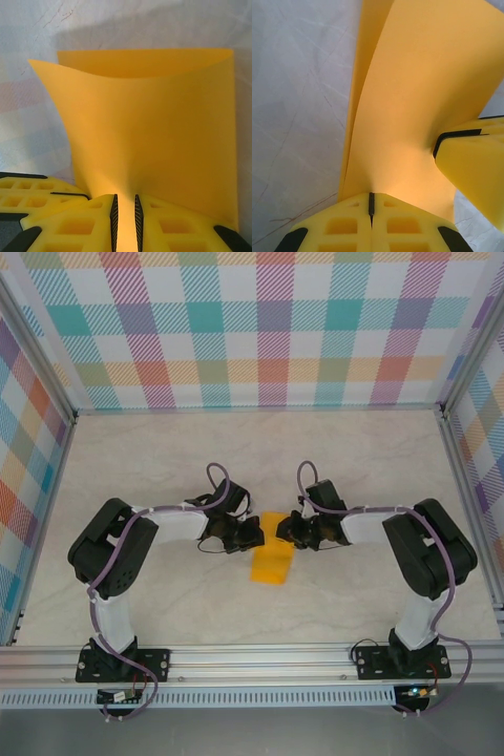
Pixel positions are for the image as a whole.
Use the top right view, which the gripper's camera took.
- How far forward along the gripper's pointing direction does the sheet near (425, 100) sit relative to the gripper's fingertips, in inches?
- 0.9 in
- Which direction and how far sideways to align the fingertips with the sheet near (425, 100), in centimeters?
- right 2.5 cm
